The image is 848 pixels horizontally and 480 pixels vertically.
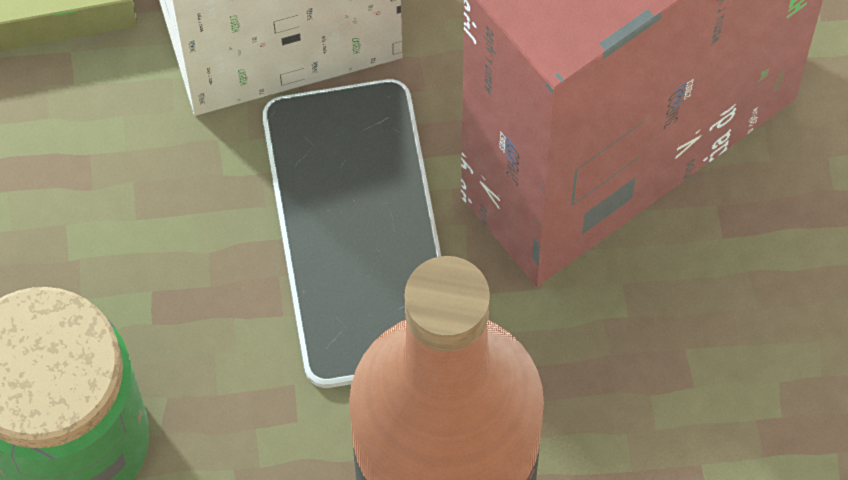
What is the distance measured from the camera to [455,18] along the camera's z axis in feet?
4.490

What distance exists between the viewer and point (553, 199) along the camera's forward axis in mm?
1226

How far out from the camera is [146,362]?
130.2 centimetres

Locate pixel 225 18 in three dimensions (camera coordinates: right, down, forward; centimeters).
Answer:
(-9.0, -10.0, 126.7)

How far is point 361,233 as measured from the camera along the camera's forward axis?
51.84 inches

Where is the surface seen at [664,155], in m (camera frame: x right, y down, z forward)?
(0.110, -0.039, 1.282)

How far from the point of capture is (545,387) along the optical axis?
4.252 feet

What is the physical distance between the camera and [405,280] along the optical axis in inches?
51.48

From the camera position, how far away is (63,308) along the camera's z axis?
1.197 meters

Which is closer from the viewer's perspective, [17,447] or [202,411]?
[17,447]

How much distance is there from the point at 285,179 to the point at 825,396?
272mm

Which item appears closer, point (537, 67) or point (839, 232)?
point (537, 67)

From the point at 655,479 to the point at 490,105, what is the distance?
0.654ft

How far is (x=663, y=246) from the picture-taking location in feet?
4.338

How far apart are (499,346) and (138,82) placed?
13.92 inches

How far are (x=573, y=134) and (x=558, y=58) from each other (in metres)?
0.062

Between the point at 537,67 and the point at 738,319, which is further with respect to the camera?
the point at 738,319

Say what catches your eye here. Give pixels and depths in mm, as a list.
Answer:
- phone (348, 216): 1320 mm
